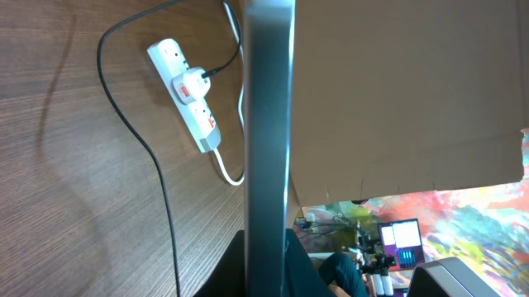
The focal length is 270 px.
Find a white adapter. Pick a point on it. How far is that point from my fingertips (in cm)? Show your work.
Where the fingertips would meet: at (262, 243), depth ~ 9.5 cm
White adapter: at (188, 87), depth ~ 42.7 cm
Forward = object depth - fingertip depth = 42.7 - 9.5 = 33.2 cm
Right of the fingertips ~ -12.2 cm
Down from the fingertips ~ -13.3 cm
Straight-line distance = sqrt(forward**2 + right**2 + down**2) = sqrt(33.2**2 + (-12.2)**2 + (-13.3)**2) = 37.8 cm
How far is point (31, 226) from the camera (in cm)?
25.2
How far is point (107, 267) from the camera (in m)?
0.310
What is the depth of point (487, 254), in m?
2.231
